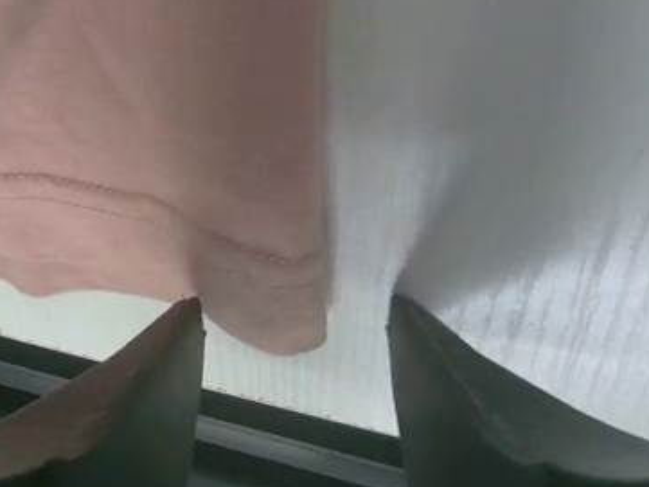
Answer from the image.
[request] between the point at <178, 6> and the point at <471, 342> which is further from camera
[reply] the point at <471, 342>
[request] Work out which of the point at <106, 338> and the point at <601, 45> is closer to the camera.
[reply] the point at <601, 45>
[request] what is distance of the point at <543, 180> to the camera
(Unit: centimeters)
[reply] 12.0 cm
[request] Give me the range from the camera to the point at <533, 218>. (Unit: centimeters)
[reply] 12.5 cm
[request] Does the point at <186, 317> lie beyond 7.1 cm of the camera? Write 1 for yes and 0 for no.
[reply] 1
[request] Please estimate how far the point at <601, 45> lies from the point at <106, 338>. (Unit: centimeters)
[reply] 13.7 cm
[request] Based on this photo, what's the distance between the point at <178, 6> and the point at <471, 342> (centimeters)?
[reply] 8.7 cm
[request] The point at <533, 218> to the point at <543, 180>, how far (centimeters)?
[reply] 0.8 cm
